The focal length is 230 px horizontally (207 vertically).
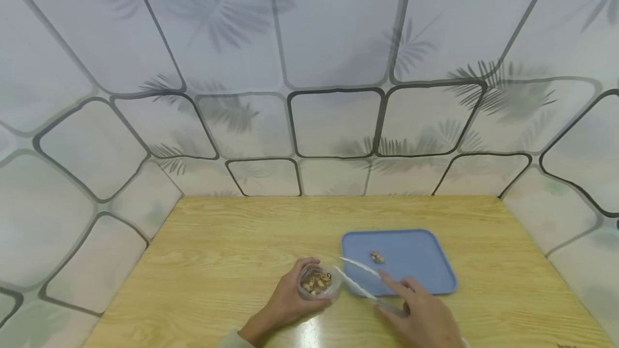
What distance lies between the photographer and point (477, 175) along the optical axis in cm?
62.3

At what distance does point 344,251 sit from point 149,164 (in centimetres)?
56.0

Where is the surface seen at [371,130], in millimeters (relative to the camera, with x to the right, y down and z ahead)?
(139, -107, 515)

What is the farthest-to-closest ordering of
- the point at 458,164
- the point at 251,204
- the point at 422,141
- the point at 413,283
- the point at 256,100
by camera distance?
1. the point at 251,204
2. the point at 458,164
3. the point at 422,141
4. the point at 256,100
5. the point at 413,283

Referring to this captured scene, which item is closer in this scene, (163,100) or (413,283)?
(413,283)

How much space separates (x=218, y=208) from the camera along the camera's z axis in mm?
704

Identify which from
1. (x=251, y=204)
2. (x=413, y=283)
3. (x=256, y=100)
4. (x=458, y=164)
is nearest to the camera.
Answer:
(x=413, y=283)

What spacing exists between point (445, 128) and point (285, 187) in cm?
44.5

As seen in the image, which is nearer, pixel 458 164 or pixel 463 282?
pixel 463 282

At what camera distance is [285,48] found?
38.9 cm

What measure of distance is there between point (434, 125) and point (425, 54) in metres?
0.173

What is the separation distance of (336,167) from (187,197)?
0.485 m

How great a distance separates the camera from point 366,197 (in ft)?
2.354

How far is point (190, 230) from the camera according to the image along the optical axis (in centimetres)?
64.8

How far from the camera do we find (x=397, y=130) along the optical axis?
0.521 m

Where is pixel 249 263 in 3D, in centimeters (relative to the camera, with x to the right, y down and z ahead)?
(-14.5, 24.6, 57.4)

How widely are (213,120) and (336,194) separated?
41.2 cm

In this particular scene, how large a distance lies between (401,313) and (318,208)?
0.359m

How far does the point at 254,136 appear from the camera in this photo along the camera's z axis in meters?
0.544

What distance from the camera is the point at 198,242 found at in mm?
620

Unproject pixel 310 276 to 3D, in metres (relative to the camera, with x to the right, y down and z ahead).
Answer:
(0.003, 0.252, 0.513)

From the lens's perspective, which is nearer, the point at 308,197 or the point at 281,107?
the point at 281,107

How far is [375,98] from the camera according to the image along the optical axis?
1.499 feet
